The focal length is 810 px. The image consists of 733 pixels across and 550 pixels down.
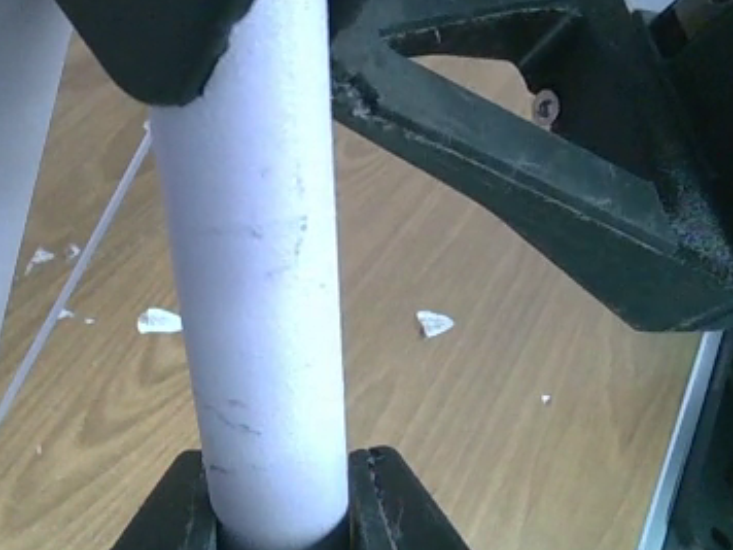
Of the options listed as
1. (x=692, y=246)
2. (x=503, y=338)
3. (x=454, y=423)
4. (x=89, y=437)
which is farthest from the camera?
(x=503, y=338)

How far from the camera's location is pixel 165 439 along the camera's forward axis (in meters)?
0.283

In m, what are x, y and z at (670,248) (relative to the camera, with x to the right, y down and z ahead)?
(0.043, -0.004, 0.119)

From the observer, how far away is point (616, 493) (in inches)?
14.34

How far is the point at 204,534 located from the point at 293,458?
10 millimetres

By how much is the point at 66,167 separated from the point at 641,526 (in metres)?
0.282

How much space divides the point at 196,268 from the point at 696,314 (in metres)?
0.094

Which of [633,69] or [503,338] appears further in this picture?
[503,338]

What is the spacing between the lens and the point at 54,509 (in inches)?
10.07

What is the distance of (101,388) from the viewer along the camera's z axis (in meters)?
0.279

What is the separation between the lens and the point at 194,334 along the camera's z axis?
68 mm

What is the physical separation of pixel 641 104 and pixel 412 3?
44 mm

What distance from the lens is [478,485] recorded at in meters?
0.334

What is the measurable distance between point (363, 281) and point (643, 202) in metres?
0.237

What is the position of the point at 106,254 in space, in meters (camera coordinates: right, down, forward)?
(-0.100, -0.008, 0.302)

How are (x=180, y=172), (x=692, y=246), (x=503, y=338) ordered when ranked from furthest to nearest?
(x=503, y=338) > (x=692, y=246) > (x=180, y=172)

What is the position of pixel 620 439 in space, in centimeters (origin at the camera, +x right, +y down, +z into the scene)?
(11.2, 7.3, 38.0)

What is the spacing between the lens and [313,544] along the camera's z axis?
0.232ft

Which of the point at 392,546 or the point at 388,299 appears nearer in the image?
the point at 392,546

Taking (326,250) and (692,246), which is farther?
(692,246)

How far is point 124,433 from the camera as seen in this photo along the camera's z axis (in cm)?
27.6

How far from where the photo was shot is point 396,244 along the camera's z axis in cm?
37.1
